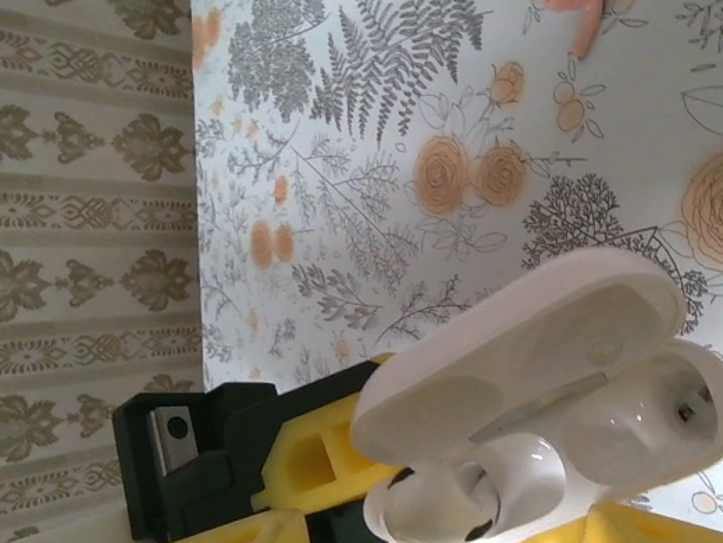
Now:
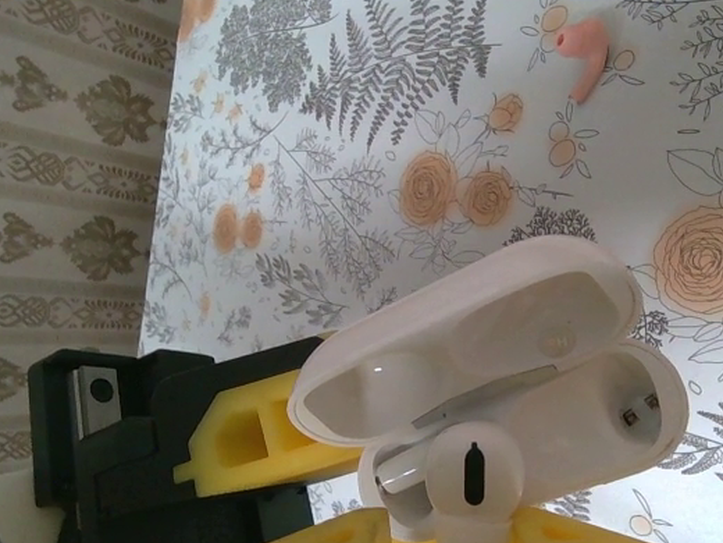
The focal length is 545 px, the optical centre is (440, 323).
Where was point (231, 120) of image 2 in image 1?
[250, 137]
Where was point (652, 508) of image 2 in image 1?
[714, 484]
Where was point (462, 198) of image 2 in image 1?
[476, 180]
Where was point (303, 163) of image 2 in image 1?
[321, 169]
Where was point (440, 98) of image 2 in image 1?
[440, 79]
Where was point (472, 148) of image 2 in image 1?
[478, 126]
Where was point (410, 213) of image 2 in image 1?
[428, 203]
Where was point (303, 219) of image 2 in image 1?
[329, 224]
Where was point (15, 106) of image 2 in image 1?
[60, 159]
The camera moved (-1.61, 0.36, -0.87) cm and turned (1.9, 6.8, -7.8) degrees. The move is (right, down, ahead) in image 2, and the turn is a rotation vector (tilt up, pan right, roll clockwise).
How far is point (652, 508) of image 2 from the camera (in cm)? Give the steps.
Same point in image 1: (714, 484)
Lens distortion: small
With the camera's turn undone = (714, 484) rotated by (-1.9, -6.8, 7.8) degrees = (616, 526)
Disparity in x = 616 - 652 = -36 px
Pixels from centre = 616 - 440 = 176 px
Depth = (focal length · move right - pixels from centre · move ahead) / disparity = (545 · (-1.61) - 176 · (-0.87)) / (-36) = (-877.45 - (-153.12)) / (-36) = -724.33 / (-36) = 20.1 cm
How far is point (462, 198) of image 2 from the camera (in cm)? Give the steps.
Same point in image 1: (476, 180)
Lens distortion: small
With the camera's turn undone = (476, 180) rotated by (-1.9, -6.8, 7.8) degrees = (429, 201)
Disparity in x = 429 - 462 = -33 px
Pixels from centre = 429 - 440 = -11 px
Depth = (focal length · move right - pixels from centre · move ahead) / disparity = (545 · (-1.61) - (-11) · (-0.87)) / (-33) = (-877.45 - 9.57) / (-33) = -887.02 / (-33) = 26.9 cm
